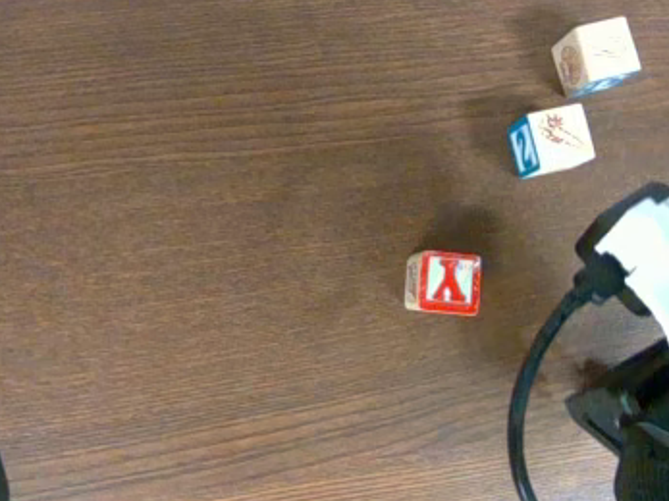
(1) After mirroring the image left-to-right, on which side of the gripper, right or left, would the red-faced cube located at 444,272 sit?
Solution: left
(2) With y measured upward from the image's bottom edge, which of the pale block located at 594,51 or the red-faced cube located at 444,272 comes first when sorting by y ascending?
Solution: the red-faced cube
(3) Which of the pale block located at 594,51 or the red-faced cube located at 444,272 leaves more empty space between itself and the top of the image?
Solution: the red-faced cube
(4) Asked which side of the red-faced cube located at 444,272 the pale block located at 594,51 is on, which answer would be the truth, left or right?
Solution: right
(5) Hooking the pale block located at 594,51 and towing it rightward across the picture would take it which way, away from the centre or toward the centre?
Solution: away from the centre
